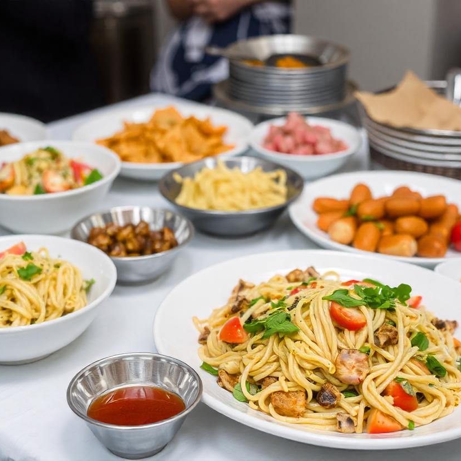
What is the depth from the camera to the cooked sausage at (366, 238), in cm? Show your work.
Edges: (372, 222), (363, 250)
Actual size across the line of sight ≈ 3.4 cm
Size in pixels = √((372 - 363)² + (250 - 222)²) = 29 px
Focal length ≈ 1030 px
Distance = focal length · actual size / size in pixels = 1030 · 3.4 / 29 = 120.8 cm
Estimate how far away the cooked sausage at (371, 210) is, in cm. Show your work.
Edges: (356, 210), (385, 210)
Actual size across the line of sight ≈ 3.3 cm
Size in pixels = 385 - 356 = 29 px
Distance = focal length · actual size / size in pixels = 1030 · 3.3 / 29 = 117.2 cm
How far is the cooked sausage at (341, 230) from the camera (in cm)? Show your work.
Edges: (327, 231), (355, 231)
Actual size across the line of sight ≈ 3.3 cm
Size in pixels = 355 - 327 = 28 px
Distance = focal length · actual size / size in pixels = 1030 · 3.3 / 28 = 121.4 cm
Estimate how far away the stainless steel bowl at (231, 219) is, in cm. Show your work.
Edges: (158, 188), (304, 183)
Actual size across the line of sight ≈ 17.4 cm
Size in pixels = √((304 - 158)² + (188 - 183)²) = 146 px
Distance = focal length · actual size / size in pixels = 1030 · 17.4 / 146 = 122.8 cm
